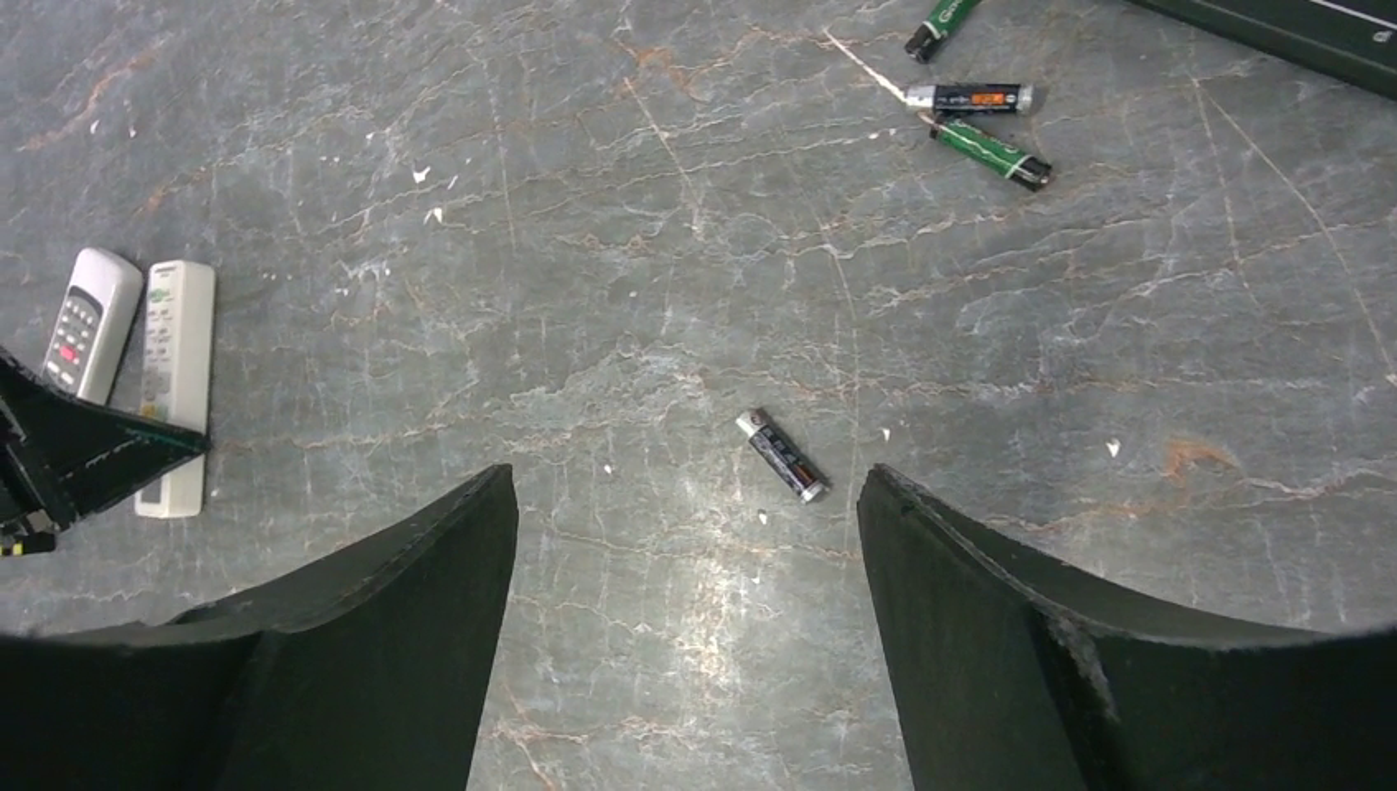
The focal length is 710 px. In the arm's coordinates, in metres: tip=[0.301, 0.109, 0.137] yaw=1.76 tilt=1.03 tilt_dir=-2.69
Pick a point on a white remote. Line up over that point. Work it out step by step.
White remote: at (182, 279)
Going straight down, the gripper lands at: (832, 470)
Error right in the image ≈ -0.380 m
Error up in the image ≈ 0.111 m
Image right, in the arm's axes = (cos(yaw), sin(yaw)) = (cos(1.76), sin(1.76)) = (-0.188, 0.982)
Image up, in the arm's axes = (-sin(yaw), cos(yaw)) = (-0.982, -0.188)
Move = error right · image right + error up · image up = -0.380 · (-0.188, 0.982) + 0.111 · (-0.982, -0.188) = (-0.038, -0.394) m
Goal = tip + move = (0.301, 0.109) + (-0.038, -0.394) = (0.263, -0.285) m
Distance to move = √((-0.038)² + (-0.394)²) = 0.396 m
Lined up before the move (within 0.02 m)? 0.396 ≥ 0.02, so no
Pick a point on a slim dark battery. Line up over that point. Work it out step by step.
Slim dark battery: at (768, 440)
Going straight down, the gripper lands at: (832, 470)
Error right in the image ≈ -0.022 m
Error up in the image ≈ 0.011 m
Image right, in the arm's axes = (cos(yaw), sin(yaw)) = (cos(1.76), sin(1.76)) = (-0.188, 0.982)
Image up, in the arm's axes = (-sin(yaw), cos(yaw)) = (-0.982, -0.188)
Move = error right · image right + error up · image up = -0.022 · (-0.188, 0.982) + 0.011 · (-0.982, -0.188) = (-0.007, -0.024) m
Goal = tip + move = (0.301, 0.109) + (-0.007, -0.024) = (0.294, 0.085) m
Distance to move = √((-0.007)² + (-0.024)²) = 0.025 m
Lined up before the move (within 0.02 m)? 0.025 ≥ 0.02, so no
